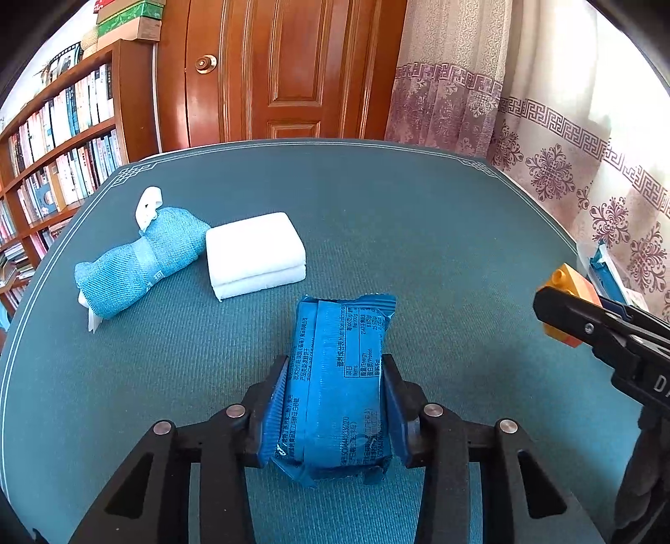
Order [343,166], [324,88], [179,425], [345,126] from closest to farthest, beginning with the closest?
[179,425], [343,166], [324,88], [345,126]

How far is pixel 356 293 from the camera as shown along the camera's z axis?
0.168 metres

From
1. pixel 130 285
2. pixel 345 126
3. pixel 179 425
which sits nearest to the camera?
pixel 179 425

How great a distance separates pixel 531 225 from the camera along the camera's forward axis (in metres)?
0.288

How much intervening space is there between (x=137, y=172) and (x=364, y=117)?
777mm

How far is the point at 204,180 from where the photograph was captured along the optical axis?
260 millimetres

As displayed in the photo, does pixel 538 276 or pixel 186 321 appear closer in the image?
pixel 186 321

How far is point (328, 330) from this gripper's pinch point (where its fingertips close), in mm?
22

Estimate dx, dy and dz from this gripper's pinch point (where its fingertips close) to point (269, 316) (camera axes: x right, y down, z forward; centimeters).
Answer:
(-4.0, -2.2, 1.9)

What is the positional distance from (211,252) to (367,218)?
144 mm

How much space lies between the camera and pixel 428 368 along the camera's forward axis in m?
0.137

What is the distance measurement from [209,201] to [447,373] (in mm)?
257

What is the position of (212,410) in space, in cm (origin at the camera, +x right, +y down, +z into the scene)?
(-6.2, 5.8, 10.8)

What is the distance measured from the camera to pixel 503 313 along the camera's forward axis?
0.563 feet

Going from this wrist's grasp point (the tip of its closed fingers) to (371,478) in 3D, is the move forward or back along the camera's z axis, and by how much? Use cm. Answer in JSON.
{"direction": "back", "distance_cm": 4.1}

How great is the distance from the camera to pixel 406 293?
17.3 cm

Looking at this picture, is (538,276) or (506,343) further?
(538,276)

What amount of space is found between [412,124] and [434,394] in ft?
2.158

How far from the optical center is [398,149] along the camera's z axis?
1.288ft

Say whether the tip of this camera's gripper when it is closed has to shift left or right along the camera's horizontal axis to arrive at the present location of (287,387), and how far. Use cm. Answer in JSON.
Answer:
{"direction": "left", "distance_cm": 2.0}

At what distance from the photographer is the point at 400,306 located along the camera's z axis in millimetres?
166

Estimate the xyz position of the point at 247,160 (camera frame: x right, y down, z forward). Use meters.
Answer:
(-0.123, -0.183, 0.303)

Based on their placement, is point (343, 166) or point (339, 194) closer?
point (339, 194)

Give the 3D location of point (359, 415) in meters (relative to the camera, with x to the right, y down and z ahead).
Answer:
(0.009, 0.048, 0.093)

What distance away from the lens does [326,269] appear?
0.591ft

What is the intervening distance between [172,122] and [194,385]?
37.71 inches

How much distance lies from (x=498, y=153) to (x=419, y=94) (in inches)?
9.69
